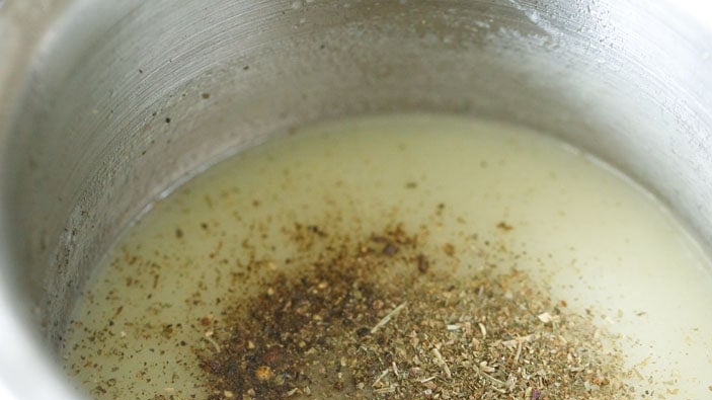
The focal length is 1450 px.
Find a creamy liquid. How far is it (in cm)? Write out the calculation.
Location: (364, 196)
Endpoints: (75, 323), (708, 257)
Size in pixels = √((708 − 75)² + (323 − 257)²) = 636 px
Physical size ≈ 15.5 cm
Distance from the camera = focal length × physical size ÷ size in pixels = 1450 × 15.5 ÷ 636 = 35.3 cm
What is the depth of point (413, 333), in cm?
33.3
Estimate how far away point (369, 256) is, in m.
0.35
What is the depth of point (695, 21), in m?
0.31
